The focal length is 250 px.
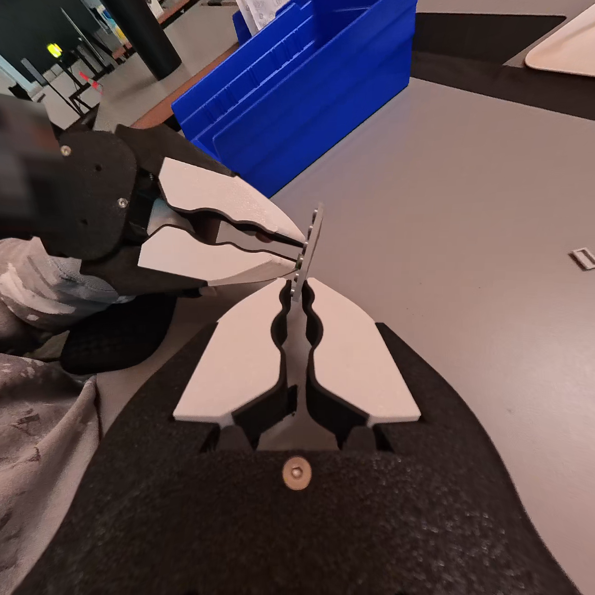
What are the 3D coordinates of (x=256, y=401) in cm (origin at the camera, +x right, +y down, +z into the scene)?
(-1.1, 2.8, 6.7)

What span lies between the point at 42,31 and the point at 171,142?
6755 millimetres

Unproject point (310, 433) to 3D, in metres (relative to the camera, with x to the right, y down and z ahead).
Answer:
(0.009, 0.100, 0.185)

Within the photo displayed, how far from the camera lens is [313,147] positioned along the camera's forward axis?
0.326m

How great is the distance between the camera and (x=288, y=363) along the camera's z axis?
0.218m

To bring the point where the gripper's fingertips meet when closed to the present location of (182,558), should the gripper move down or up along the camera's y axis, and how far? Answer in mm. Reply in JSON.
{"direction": "down", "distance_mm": 50}

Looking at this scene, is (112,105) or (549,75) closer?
(549,75)

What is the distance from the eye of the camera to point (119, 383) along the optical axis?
0.287m

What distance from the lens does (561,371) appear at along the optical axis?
0.485 feet

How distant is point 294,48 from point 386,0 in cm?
20.7

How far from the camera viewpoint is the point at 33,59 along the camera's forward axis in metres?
4.105

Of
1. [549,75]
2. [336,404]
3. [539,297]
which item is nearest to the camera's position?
[336,404]

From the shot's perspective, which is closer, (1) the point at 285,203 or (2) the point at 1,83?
(1) the point at 285,203

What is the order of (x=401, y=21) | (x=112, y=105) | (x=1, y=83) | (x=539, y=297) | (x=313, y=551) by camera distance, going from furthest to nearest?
(x=1, y=83) > (x=112, y=105) > (x=401, y=21) > (x=539, y=297) > (x=313, y=551)

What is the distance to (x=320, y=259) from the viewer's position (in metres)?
0.259

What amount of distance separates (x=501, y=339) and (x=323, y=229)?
18.6 cm

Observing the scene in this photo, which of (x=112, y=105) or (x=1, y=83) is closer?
(x=112, y=105)

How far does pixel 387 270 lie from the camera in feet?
0.732

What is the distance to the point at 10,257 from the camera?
236mm

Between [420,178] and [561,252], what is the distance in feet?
0.445

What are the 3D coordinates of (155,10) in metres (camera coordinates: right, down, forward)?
(-1.136, -2.290, 1.991)

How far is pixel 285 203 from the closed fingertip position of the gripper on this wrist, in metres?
0.216

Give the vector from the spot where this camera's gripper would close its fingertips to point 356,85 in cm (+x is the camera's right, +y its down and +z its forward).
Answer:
(7.1, -24.6, 15.6)

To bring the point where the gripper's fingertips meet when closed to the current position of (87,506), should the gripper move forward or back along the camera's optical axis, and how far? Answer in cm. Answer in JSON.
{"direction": "back", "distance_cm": 9.6}

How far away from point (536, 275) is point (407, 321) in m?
0.091

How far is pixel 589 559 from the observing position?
11.4 cm

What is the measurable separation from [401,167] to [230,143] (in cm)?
18.8
